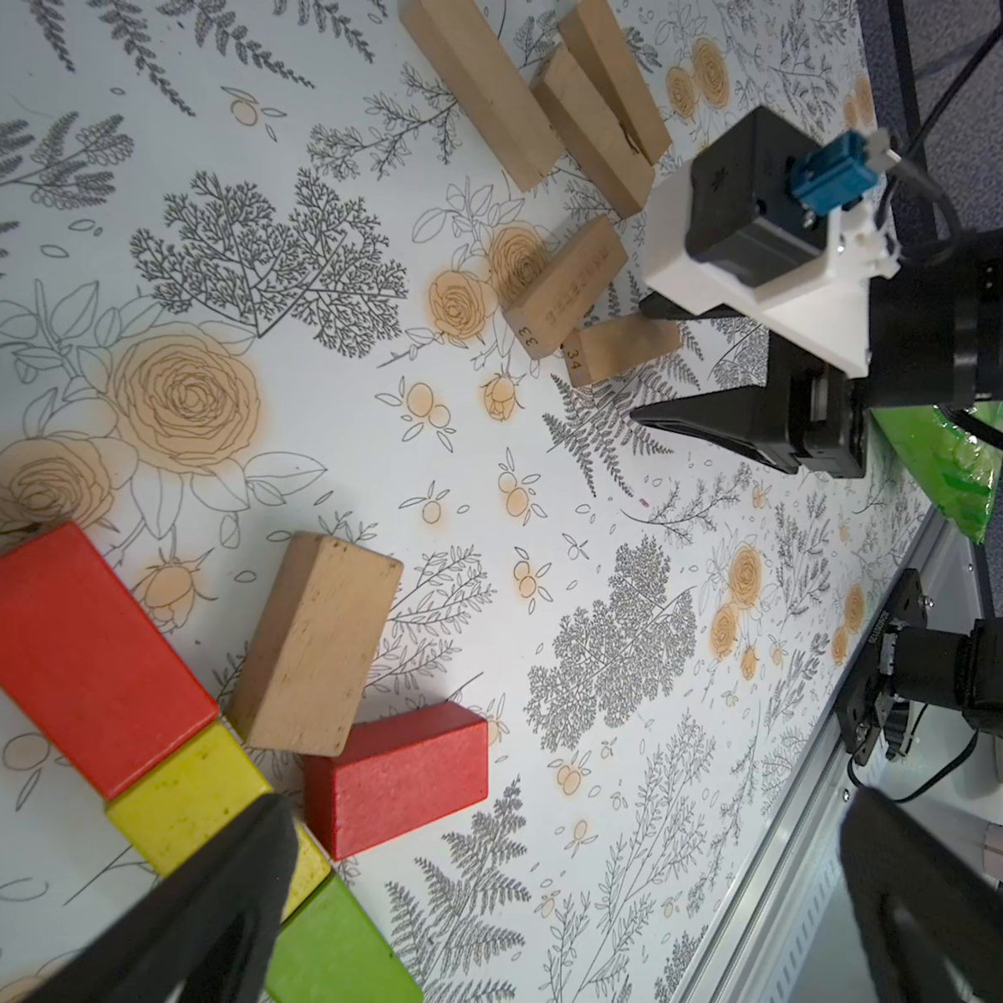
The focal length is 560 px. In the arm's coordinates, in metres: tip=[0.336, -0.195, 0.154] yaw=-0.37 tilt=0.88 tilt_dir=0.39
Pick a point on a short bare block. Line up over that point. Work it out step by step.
Short bare block: at (313, 649)
Spot straight below the gripper: (335, 699)
Error right in the image ≈ -0.008 m
Error up in the image ≈ 0.014 m
Image right, in the arm's axes = (cos(yaw), sin(yaw)) = (cos(-0.37), sin(-0.37)) = (0.932, -0.362)
Image up, in the arm's axes = (-sin(yaw), cos(yaw)) = (0.362, 0.932)
Move = error right · image right + error up · image up = -0.008 · (0.932, -0.362) + 0.014 · (0.362, 0.932) = (-0.002, 0.016) m
Target = tip + move = (0.336, -0.195) + (-0.002, 0.016) = (0.334, -0.179) m
Length of the move = √((-0.002)² + 0.016²) = 0.016 m
Lined up before the move (within 0.02 m)? 0.016 < 0.02, so yes
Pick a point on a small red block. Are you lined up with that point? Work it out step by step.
Small red block: at (396, 778)
Spot straight below the gripper: (335, 699)
Error right in the image ≈ 0.022 m
Error up in the image ≈ -0.029 m
Image right, in the arm's axes = (cos(yaw), sin(yaw)) = (cos(-0.37), sin(-0.37)) = (0.932, -0.362)
Image up, in the arm's axes = (-sin(yaw), cos(yaw)) = (0.362, 0.932)
Move = error right · image right + error up · image up = 0.022 · (0.932, -0.362) + (-0.029) · (0.362, 0.932) = (0.010, -0.035) m
Target = tip + move = (0.336, -0.195) + (0.010, -0.035) = (0.346, -0.230) m
Length of the move = √(0.010² + (-0.035)²) = 0.036 m
Lined up (within 0.02 m)? 0.036 ≥ 0.02, so no
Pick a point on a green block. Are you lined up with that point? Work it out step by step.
Green block: at (342, 954)
Spot straight below the gripper: (335, 699)
Error right in the image ≈ 0.005 m
Error up in the image ≈ -0.074 m
Image right, in the arm's axes = (cos(yaw), sin(yaw)) = (cos(-0.37), sin(-0.37)) = (0.932, -0.362)
Image up, in the arm's axes = (-sin(yaw), cos(yaw)) = (0.362, 0.932)
Move = error right · image right + error up · image up = 0.005 · (0.932, -0.362) + (-0.074) · (0.362, 0.932) = (-0.022, -0.071) m
Target = tip + move = (0.336, -0.195) + (-0.022, -0.071) = (0.314, -0.266) m
Length of the move = √((-0.022)² + (-0.071)²) = 0.074 m
Lined up (within 0.02 m)? 0.074 ≥ 0.02, so no
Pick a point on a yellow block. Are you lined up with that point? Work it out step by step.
Yellow block: at (182, 803)
Spot straight below the gripper: (335, 699)
Error right in the image ≈ -0.039 m
Error up in the image ≈ -0.019 m
Image right, in the arm's axes = (cos(yaw), sin(yaw)) = (cos(-0.37), sin(-0.37)) = (0.932, -0.362)
Image up, in the arm's axes = (-sin(yaw), cos(yaw)) = (0.362, 0.932)
Move = error right · image right + error up · image up = -0.039 · (0.932, -0.362) + (-0.019) · (0.362, 0.932) = (-0.043, -0.004) m
Target = tip + move = (0.336, -0.195) + (-0.043, -0.004) = (0.293, -0.199) m
Length of the move = √((-0.043)² + (-0.004)²) = 0.043 m
Lined up (within 0.02 m)? 0.043 ≥ 0.02, so no
